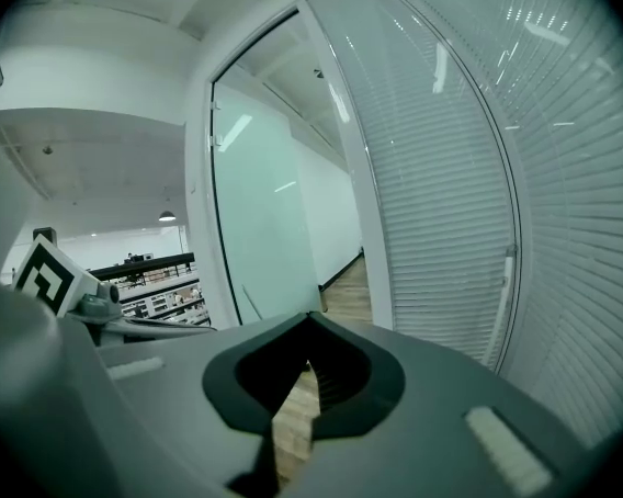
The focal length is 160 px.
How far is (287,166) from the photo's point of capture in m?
1.541

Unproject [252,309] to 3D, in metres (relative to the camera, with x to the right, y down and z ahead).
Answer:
(-0.411, 0.434, 1.107)

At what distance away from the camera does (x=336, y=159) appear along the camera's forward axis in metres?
4.124

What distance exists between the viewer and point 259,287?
1.169 metres

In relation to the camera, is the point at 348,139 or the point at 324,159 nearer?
the point at 348,139

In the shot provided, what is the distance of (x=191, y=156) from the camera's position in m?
0.975

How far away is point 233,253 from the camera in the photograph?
3.380ft

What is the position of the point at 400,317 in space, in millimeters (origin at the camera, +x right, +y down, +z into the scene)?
(296, 233, 499)

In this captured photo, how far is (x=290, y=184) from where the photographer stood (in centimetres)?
155.3

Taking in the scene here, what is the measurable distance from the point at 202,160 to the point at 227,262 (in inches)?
28.09

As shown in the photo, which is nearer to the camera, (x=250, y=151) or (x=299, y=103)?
(x=250, y=151)

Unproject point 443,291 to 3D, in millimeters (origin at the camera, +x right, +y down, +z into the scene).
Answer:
(397, 135, 420)

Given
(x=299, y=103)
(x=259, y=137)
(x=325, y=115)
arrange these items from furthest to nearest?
(x=325, y=115), (x=299, y=103), (x=259, y=137)

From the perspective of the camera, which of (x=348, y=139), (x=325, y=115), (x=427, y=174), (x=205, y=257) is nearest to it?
(x=427, y=174)

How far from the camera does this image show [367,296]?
225.9cm

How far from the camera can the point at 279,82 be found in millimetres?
2061

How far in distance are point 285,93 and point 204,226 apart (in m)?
3.108

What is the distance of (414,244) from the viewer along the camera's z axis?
17.64 inches

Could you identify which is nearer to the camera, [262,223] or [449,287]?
[449,287]

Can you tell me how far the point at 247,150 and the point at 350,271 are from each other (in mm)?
3144

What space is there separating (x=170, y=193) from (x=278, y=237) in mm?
5044

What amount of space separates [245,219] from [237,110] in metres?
0.962

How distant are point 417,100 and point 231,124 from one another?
1.278 meters
